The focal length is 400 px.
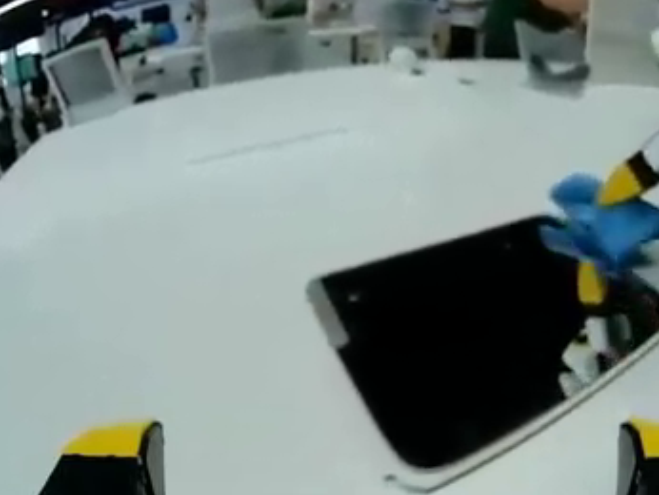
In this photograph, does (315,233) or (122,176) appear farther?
(122,176)

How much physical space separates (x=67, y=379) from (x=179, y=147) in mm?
453

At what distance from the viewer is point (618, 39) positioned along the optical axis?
0.939 m

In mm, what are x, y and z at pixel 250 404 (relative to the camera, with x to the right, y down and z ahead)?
(-44, 84, 206)

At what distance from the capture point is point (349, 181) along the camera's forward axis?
1.406ft

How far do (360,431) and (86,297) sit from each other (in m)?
0.250

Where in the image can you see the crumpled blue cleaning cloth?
(606, 227)

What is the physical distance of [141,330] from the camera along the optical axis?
0.260 meters

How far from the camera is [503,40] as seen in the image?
55.93 inches

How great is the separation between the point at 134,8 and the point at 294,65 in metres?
4.363

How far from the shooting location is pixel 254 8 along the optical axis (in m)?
2.141

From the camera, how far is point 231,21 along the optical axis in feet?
6.946

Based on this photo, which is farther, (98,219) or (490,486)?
(98,219)

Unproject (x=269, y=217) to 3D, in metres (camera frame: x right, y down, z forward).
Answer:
(-0.056, -0.027, 0.375)

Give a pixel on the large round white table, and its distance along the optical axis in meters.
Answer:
(132, 297), 0.291 meters

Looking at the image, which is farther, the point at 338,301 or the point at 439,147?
the point at 439,147

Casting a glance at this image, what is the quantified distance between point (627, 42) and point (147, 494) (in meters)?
1.545

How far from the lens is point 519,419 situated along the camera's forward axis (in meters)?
0.173

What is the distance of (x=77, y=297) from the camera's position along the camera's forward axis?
29.6 centimetres
